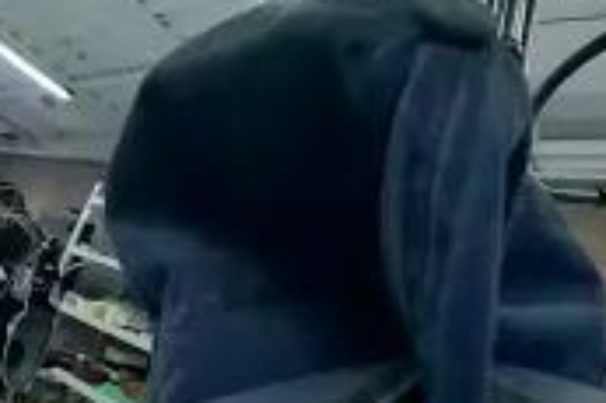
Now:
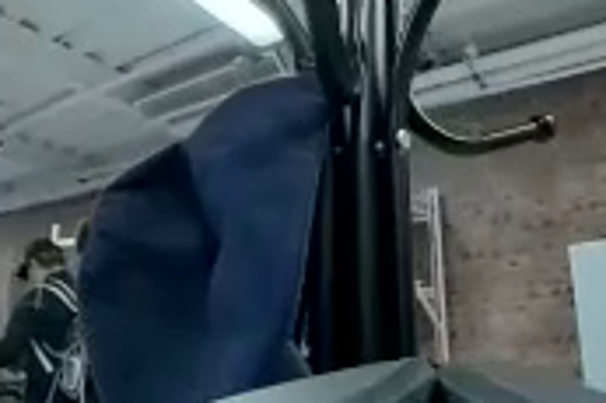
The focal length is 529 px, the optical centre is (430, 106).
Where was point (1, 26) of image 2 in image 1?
out of view
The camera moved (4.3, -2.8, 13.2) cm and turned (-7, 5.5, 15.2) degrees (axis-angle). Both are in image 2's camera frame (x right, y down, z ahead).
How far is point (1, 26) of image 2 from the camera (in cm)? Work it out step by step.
Match in image 1: out of view, so can't triangulate
Depth by eye ≈ 252.3 cm
